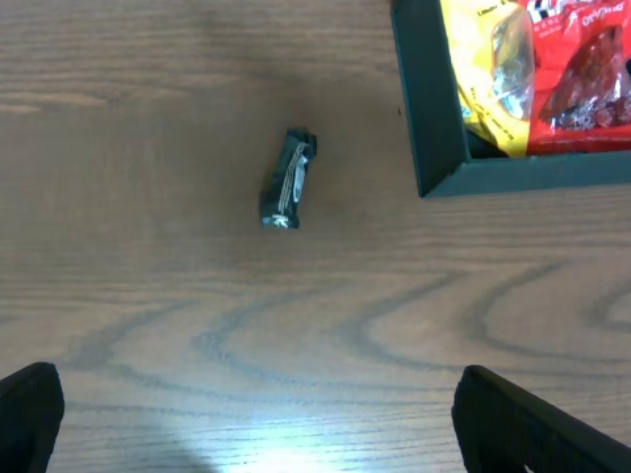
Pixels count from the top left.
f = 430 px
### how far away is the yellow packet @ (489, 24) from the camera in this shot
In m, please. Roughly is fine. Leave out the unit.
0.31

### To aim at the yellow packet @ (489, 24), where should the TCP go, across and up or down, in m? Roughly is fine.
0.17 to the right / 0.08 up

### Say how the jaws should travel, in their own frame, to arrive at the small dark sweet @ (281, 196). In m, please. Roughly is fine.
0.02 to the right / 0.05 down / 0.24 forward

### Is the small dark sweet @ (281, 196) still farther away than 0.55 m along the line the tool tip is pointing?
No

